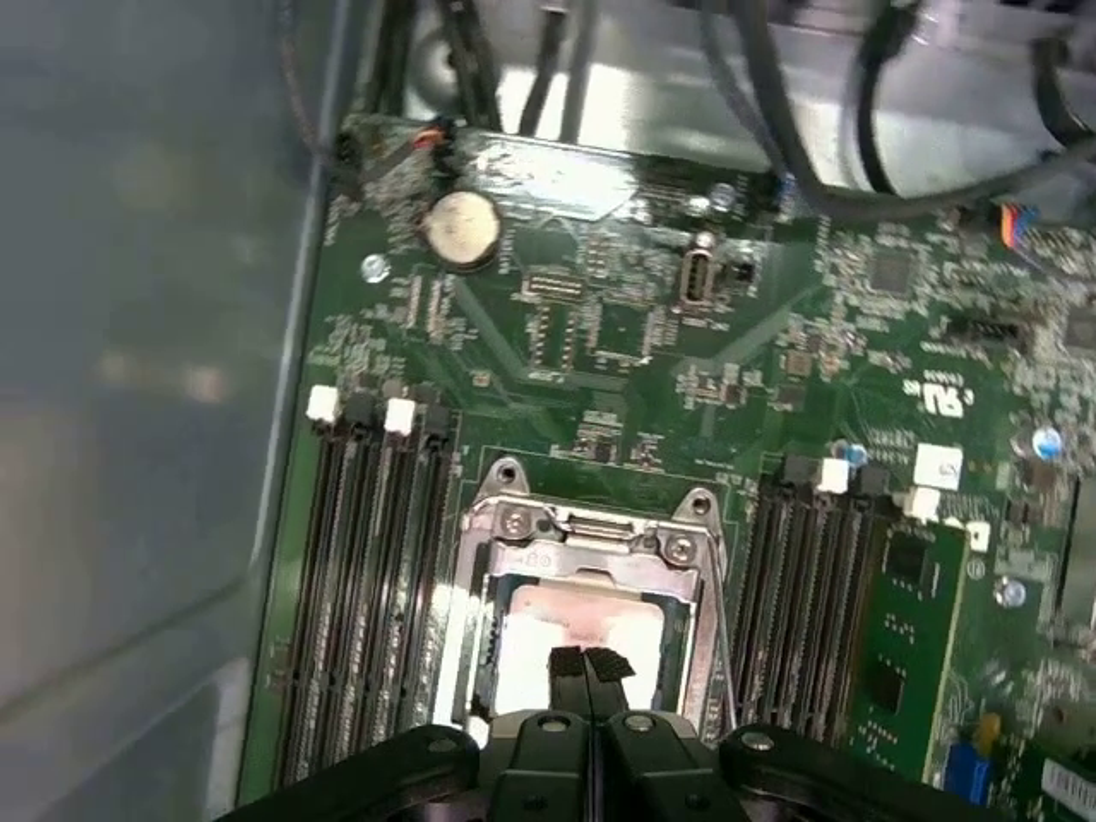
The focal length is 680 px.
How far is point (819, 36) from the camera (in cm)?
20.7
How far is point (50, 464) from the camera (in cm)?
10.4
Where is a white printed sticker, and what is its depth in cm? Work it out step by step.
Position in the image: (937, 466)
Opposite edges: (914, 463), (960, 470)
Span in pixels = √((960 − 914)² + (470 − 463)²) = 47 px
Physical span ≈ 1.4 cm
Depth = focal length × physical span ÷ span in pixels = 680 × 1.4 ÷ 47 = 20.3 cm
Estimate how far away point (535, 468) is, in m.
0.20
